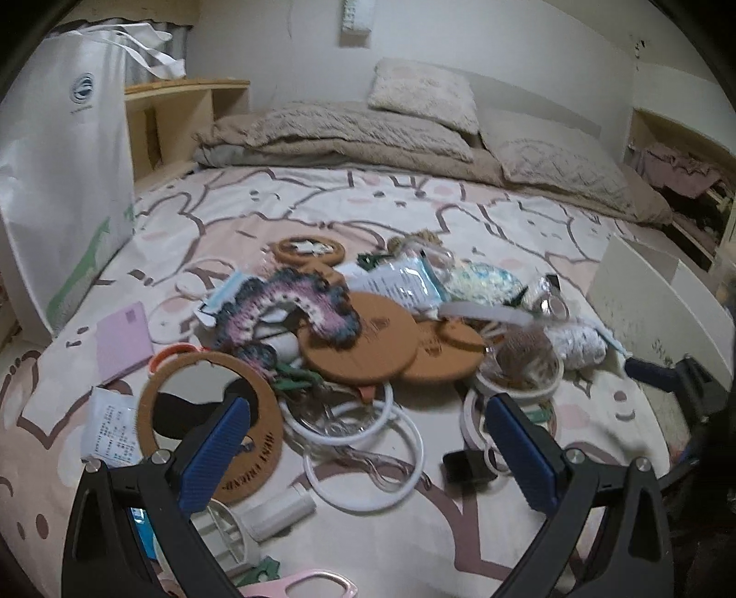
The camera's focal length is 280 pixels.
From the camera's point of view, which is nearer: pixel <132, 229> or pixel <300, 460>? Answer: Pixel <300, 460> is closer.
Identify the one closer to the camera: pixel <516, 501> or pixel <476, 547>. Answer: It's pixel <476, 547>.
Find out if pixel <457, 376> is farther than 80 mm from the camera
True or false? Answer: True
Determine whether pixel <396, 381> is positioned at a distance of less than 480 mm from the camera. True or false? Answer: True
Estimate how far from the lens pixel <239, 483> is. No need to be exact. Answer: The depth is 139 mm.
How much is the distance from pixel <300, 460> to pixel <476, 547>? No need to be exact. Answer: Approximately 133 mm.
